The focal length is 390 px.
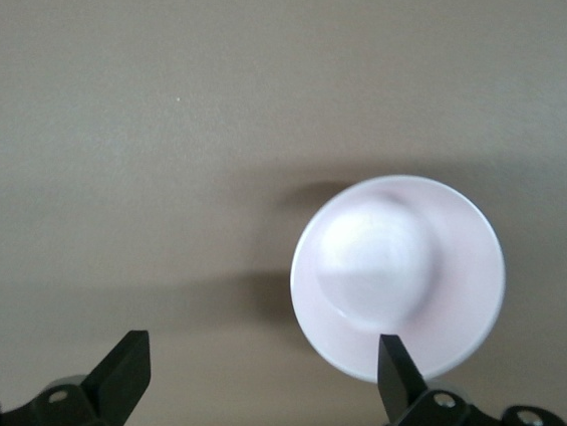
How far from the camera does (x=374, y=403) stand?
270 mm

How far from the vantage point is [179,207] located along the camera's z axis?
0.832 ft

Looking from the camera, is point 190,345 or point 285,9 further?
point 190,345

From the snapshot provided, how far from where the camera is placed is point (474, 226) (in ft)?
0.744

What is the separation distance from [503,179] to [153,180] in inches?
9.02

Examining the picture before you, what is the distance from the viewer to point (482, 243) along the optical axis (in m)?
0.226

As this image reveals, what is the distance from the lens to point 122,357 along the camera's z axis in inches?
5.10

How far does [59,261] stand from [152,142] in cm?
10.1

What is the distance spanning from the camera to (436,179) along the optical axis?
0.252m

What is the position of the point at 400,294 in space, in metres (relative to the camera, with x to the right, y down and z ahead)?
(0.078, 0.054, 0.256)

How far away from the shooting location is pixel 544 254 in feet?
0.848

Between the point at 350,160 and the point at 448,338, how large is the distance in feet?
0.406

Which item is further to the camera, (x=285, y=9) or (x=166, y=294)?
(x=166, y=294)

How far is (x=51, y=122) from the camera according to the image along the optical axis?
247 millimetres

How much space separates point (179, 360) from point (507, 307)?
8.94 inches

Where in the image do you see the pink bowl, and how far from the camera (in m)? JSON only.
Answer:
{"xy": [398, 276], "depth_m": 0.256}

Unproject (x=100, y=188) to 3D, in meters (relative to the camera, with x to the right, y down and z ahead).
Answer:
(-0.118, -0.016, 0.252)
